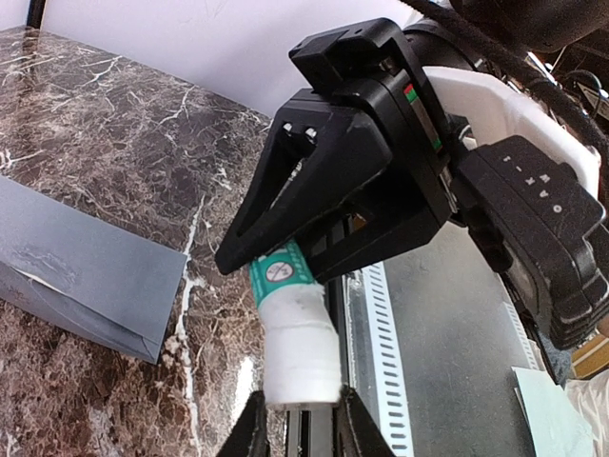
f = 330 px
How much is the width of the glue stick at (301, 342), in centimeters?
Approximately 2 cm.
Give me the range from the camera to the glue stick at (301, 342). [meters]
Estimated at 0.09 m.
